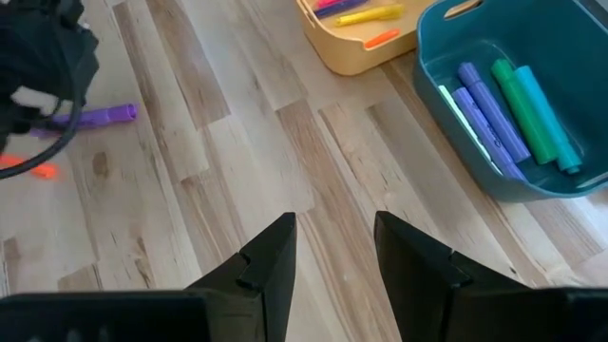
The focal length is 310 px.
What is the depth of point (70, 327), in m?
0.04
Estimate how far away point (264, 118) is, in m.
0.34
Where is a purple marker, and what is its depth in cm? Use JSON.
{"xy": [476, 85], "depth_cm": 32.4}
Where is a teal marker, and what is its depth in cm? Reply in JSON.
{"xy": [568, 160], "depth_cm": 29.3}
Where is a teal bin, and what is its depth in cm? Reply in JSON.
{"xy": [545, 33], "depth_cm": 30.8}
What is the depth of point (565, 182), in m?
0.30
